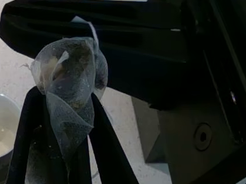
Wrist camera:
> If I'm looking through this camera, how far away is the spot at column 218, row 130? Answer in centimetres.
about 15.3 cm
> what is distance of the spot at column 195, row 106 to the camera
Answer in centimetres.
about 17.0 cm
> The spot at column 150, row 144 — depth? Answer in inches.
about 19.4 in
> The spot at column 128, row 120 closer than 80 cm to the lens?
yes
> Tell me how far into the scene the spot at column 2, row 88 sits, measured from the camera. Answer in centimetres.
about 54.5 cm
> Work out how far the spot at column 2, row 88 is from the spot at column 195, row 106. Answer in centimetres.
about 42.6 cm
